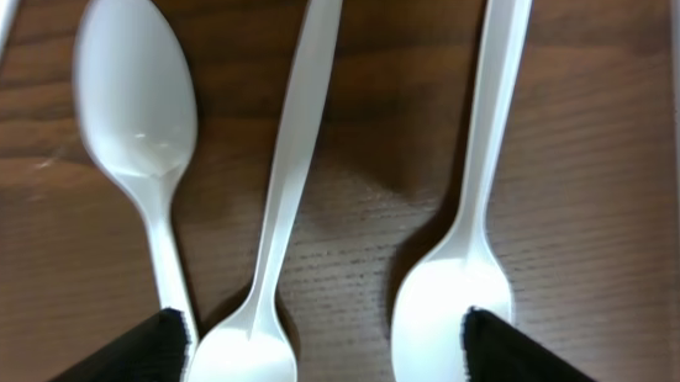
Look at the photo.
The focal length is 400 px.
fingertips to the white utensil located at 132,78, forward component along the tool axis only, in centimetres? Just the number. 5.3
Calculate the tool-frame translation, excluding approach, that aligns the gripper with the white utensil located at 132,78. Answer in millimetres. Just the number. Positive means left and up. +56, +49
